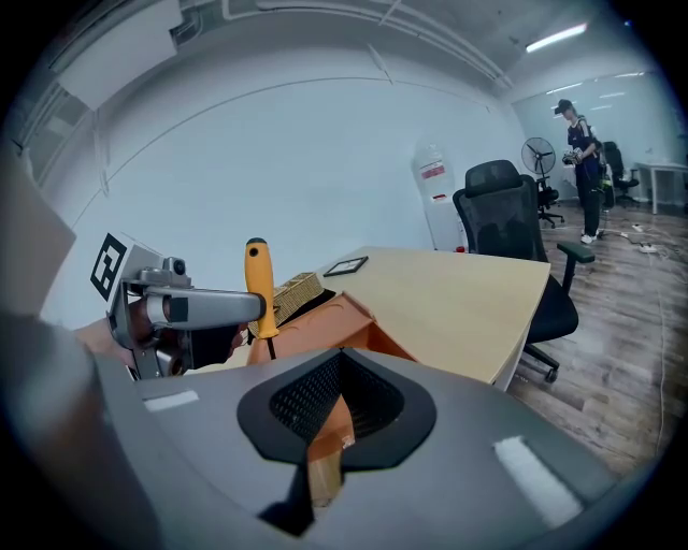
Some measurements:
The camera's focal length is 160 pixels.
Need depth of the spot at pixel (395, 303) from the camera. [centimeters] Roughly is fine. 39 cm
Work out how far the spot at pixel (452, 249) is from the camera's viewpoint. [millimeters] 1220 mm
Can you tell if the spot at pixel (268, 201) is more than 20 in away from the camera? Yes
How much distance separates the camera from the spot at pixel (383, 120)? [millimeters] 1044 mm
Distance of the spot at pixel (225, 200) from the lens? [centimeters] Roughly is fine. 79 cm
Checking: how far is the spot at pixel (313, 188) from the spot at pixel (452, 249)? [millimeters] 1186 mm
